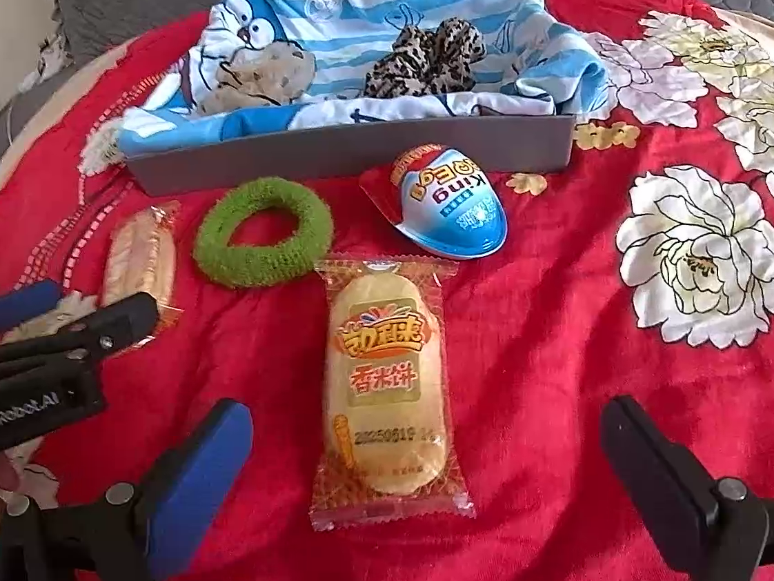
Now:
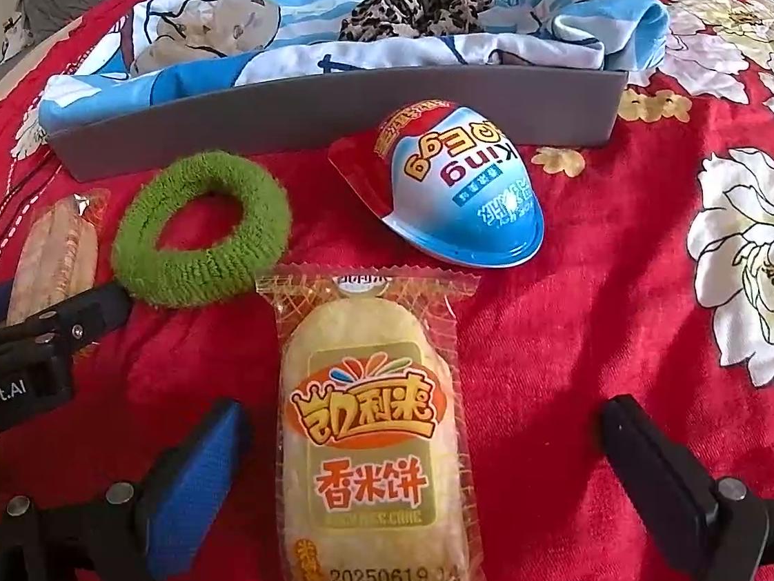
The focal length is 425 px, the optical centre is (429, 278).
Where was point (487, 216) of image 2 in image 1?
[463, 223]
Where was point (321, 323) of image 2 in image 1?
[356, 288]
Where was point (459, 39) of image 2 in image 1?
[450, 97]
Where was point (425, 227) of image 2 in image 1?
[423, 231]
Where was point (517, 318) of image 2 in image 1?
[486, 291]
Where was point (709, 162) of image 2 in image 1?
[642, 179]
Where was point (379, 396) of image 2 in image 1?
[390, 328]
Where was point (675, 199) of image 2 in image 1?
[610, 208]
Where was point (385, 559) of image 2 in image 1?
[390, 422]
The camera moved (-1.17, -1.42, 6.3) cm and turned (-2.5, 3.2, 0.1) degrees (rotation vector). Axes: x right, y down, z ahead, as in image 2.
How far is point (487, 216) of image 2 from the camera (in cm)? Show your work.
In image 1: (463, 223)
Lens distortion: small
Corrected for the turn = (463, 223) rotated by (2.5, -3.2, -0.1) degrees = (439, 204)
Disparity in x = 439 - 487 = -48 px
Pixels from centre = 439 - 429 = 10 px
Depth = (focal length × move right - pixels from centre × move ahead) / disparity = (425 × (-1.17) - 10 × 6.3) / (-48) = (-497.25 - 63) / (-48) = -560.25 / (-48) = 11.7 cm
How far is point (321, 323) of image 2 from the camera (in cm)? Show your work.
In image 1: (356, 288)
Lens distortion: small
Corrected for the turn = (356, 288) rotated by (2.5, -3.2, -0.1) degrees = (331, 270)
Disparity in y = 270 - 323 = -53 px
Pixels from centre = 270 - 278 = -8 px
Depth = (focal length × move down - pixels from centre × move ahead) / disparity = (425 × (-1.42) - (-8) × 6.3) / (-53) = (-603.5 - (-50.4)) / (-53) = -553.1 / (-53) = 10.4 cm
